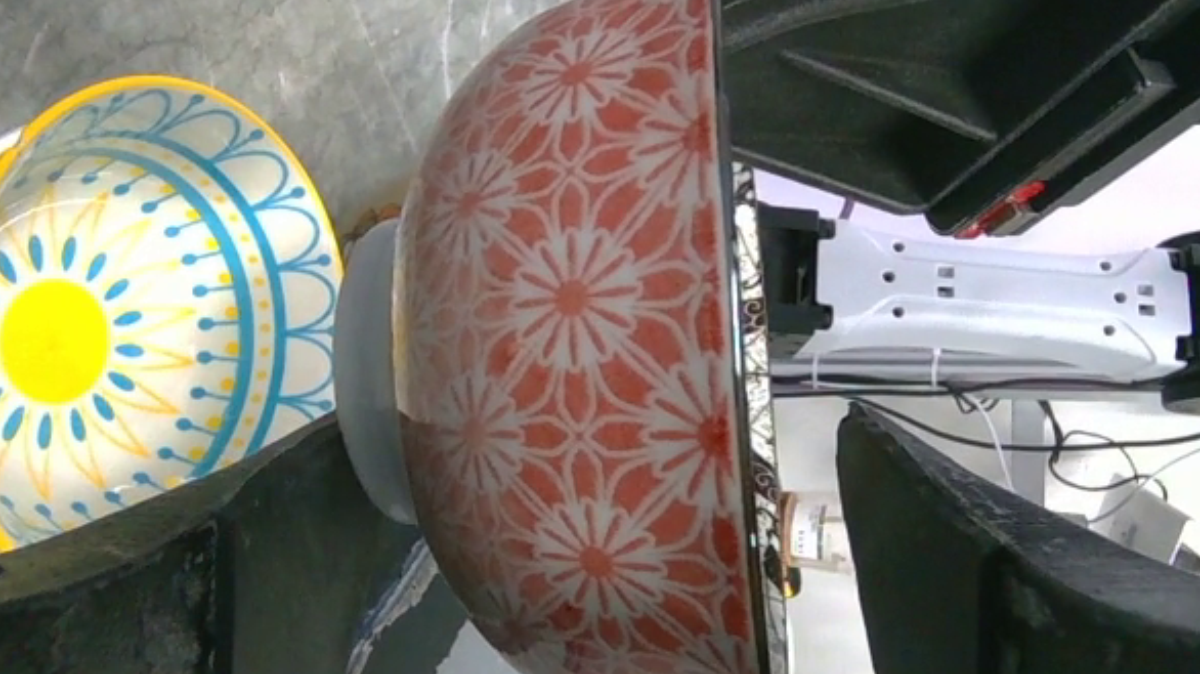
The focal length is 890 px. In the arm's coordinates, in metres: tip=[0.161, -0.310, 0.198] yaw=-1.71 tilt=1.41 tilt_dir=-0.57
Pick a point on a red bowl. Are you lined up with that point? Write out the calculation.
Red bowl: at (576, 285)
Going straight down, the gripper lands at: (7, 434)
Gap right in the image ~ -0.051 m (measured in the arm's xy plane; from this camera angle, the point appears right of the landing spot)
Gap up in the image ~ 0.008 m
Image right, in the arm's axes = (cos(yaw), sin(yaw)) = (cos(-1.71), sin(-1.71)) = (-0.139, -0.990)
Image up, in the arm's axes = (-sin(yaw), cos(yaw)) = (0.990, -0.139)
Move = gap right * image right + gap up * image up = -0.051 * (-0.139, -0.990) + 0.008 * (0.990, -0.139) = (0.015, 0.049) m
Target = tip + move = (0.161, -0.310) + (0.015, 0.049) = (0.176, -0.261) m
Length of the move = sqrt(0.015**2 + 0.049**2) = 0.051 m
Lined up (within 0.02 m)? 0.051 >= 0.02, so no
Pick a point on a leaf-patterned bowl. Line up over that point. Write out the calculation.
Leaf-patterned bowl: at (142, 277)
Going straight down, the gripper lands at: (7, 434)
Gap right in the image ~ 0.028 m
Gap up in the image ~ 0.045 m
Image right, in the arm's axes = (cos(yaw), sin(yaw)) = (cos(-1.71), sin(-1.71)) = (-0.139, -0.990)
Image up, in the arm's axes = (-sin(yaw), cos(yaw)) = (0.990, -0.139)
Move = gap right * image right + gap up * image up = 0.028 * (-0.139, -0.990) + 0.045 * (0.990, -0.139) = (0.041, -0.034) m
Target = tip + move = (0.161, -0.310) + (0.041, -0.034) = (0.202, -0.344) m
Length of the move = sqrt(0.041**2 + (-0.034)**2) = 0.053 m
Already lined up (within 0.02 m)? 0.053 >= 0.02, so no
